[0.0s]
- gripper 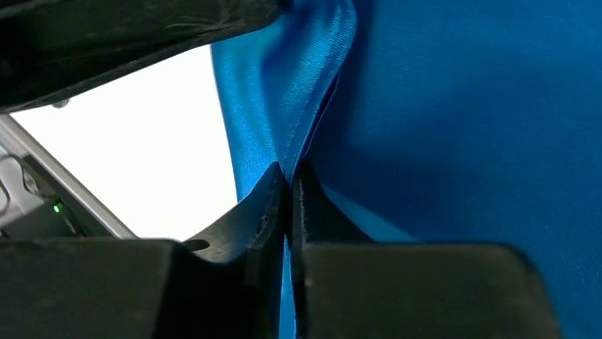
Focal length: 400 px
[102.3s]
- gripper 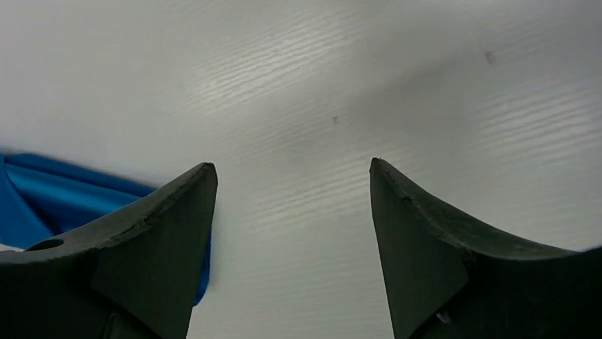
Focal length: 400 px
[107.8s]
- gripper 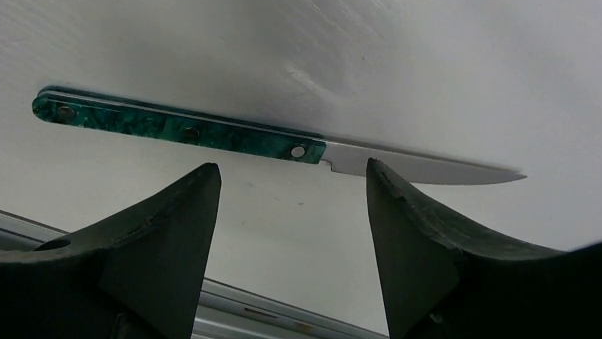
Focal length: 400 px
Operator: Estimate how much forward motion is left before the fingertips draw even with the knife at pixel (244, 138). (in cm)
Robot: Something like 2.2 cm.
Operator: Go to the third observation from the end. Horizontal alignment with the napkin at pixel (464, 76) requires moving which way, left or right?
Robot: My answer: right.
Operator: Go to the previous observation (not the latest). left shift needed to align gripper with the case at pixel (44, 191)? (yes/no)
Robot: Yes.
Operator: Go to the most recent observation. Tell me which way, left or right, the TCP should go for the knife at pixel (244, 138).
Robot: For the knife at pixel (244, 138), it's left.
